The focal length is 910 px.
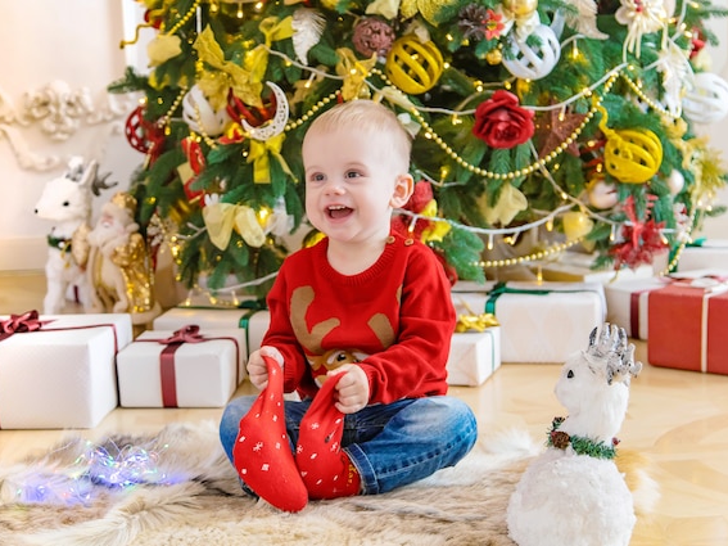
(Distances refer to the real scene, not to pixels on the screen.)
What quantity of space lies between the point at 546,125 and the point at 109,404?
1182mm

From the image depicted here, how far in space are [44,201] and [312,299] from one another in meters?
1.52

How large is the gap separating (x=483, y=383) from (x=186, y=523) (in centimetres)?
89

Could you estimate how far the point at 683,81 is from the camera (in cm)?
231

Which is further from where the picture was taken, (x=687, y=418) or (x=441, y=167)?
(x=441, y=167)

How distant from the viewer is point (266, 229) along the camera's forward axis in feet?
6.91

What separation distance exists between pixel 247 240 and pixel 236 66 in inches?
15.4

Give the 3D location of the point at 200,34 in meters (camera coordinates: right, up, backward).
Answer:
(-0.38, 0.55, -2.10)

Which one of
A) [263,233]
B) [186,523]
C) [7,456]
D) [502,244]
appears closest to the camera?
[186,523]

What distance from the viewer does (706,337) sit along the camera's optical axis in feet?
6.58

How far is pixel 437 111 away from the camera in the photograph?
6.75 ft

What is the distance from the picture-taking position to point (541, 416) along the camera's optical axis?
174 cm

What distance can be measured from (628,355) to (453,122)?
1.06 metres

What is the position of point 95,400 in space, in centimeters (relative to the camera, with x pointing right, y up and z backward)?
(-53, -25, -179)

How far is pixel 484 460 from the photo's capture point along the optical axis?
1474 mm

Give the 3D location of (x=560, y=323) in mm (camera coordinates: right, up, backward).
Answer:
(463, -118, -2137)

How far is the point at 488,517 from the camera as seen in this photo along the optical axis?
4.09 ft

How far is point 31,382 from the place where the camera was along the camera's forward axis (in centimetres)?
176

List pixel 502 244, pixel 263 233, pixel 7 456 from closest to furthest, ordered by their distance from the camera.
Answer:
pixel 7 456
pixel 263 233
pixel 502 244

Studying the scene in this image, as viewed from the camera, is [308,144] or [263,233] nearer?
[308,144]

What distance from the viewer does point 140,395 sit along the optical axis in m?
1.89

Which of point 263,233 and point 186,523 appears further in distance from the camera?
point 263,233

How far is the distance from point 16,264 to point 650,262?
2535mm
